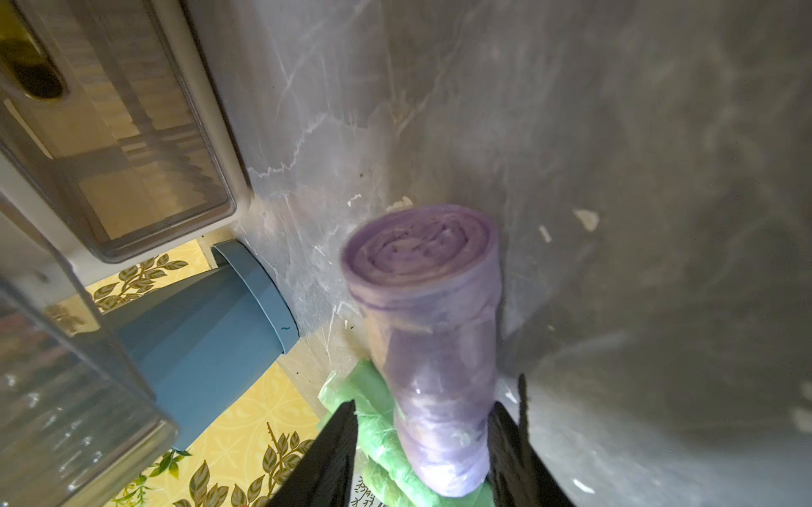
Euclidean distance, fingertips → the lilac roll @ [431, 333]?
Approx. 4.8 centimetres.
